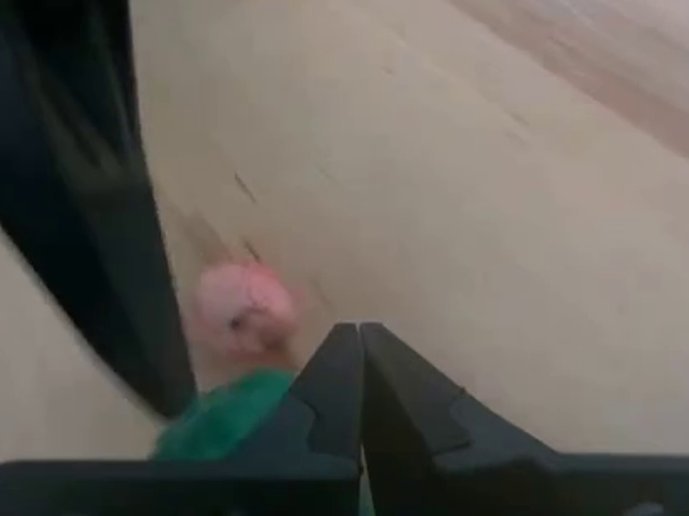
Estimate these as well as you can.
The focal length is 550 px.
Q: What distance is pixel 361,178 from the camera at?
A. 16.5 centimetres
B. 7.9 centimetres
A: A.
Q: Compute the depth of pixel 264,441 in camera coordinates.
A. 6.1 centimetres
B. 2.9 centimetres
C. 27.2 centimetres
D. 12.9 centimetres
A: A.
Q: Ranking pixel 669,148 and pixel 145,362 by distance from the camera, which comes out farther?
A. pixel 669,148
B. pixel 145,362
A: A.
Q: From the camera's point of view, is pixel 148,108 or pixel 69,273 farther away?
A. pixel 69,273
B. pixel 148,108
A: B.
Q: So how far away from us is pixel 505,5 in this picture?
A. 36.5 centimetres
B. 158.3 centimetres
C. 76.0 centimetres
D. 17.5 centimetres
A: D.
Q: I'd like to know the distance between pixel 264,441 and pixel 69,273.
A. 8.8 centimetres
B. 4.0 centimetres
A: B.
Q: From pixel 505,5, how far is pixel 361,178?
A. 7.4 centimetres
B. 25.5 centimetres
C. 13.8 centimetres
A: A.
